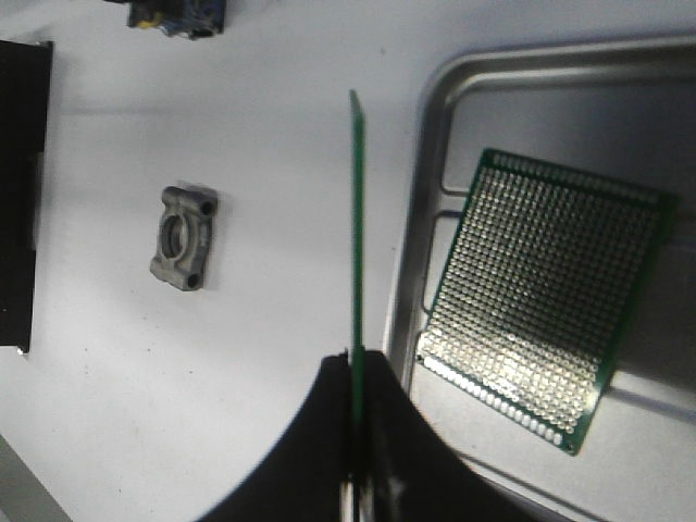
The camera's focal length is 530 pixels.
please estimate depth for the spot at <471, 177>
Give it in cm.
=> Roughly 18.4 centimetres.
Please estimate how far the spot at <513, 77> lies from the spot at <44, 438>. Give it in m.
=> My estimate is 0.461 metres.
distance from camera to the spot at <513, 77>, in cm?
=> It's 17.5 centimetres away.
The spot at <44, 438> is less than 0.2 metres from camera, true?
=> Nope.
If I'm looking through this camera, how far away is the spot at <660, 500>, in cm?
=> Depth: 14.3 centimetres.
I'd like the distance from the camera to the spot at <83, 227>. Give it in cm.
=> 40.0 centimetres from the camera.
